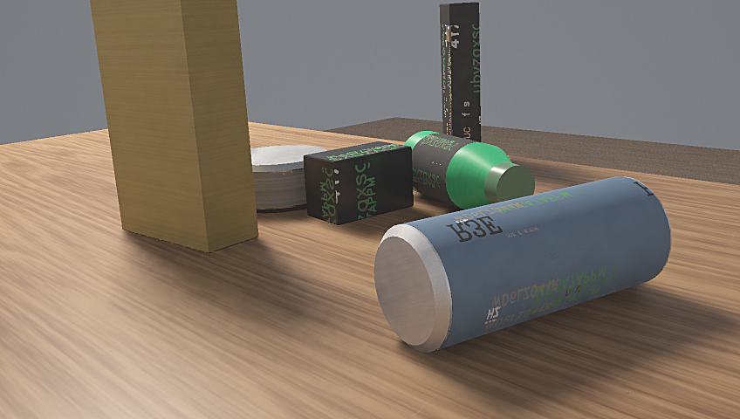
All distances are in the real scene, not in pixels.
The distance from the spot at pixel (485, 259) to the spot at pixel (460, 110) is 36.0 cm.
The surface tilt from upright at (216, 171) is 0°.
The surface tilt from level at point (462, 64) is 90°.
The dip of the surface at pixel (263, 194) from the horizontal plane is 90°.
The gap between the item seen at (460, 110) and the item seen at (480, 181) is 6.9 cm.
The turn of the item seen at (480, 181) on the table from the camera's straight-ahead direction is 26°.
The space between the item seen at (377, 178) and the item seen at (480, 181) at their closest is 0.5 cm.
